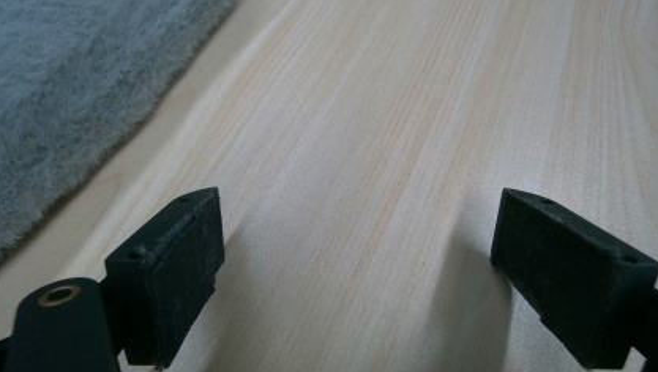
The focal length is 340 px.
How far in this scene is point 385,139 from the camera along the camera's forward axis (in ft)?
0.41

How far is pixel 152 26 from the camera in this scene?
150mm

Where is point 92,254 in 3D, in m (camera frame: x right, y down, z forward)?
(-0.072, 0.021, 0.103)

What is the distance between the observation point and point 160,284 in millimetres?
61

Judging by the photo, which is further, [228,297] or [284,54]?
[284,54]

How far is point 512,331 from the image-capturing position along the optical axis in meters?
0.10

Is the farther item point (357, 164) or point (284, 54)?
point (284, 54)

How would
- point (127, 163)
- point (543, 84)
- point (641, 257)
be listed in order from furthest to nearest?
1. point (543, 84)
2. point (127, 163)
3. point (641, 257)

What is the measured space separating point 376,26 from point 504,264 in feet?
0.38

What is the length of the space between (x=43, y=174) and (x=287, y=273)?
91 millimetres

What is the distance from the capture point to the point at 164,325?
63 millimetres

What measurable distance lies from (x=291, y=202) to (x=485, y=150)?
7.2 cm

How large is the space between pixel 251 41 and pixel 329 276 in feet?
0.35

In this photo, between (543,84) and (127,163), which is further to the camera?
(543,84)

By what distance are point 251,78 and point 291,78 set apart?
0.63 inches

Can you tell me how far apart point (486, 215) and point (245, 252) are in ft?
0.26

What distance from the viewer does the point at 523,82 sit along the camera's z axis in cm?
13.9

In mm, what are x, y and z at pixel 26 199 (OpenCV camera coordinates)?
(-99, 4, 111)

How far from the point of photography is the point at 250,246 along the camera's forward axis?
10.5 cm

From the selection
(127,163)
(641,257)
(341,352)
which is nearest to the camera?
(641,257)

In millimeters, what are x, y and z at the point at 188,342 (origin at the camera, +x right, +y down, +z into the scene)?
(-38, 43, 93)

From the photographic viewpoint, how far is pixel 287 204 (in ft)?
0.37

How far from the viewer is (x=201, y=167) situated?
11.8 cm
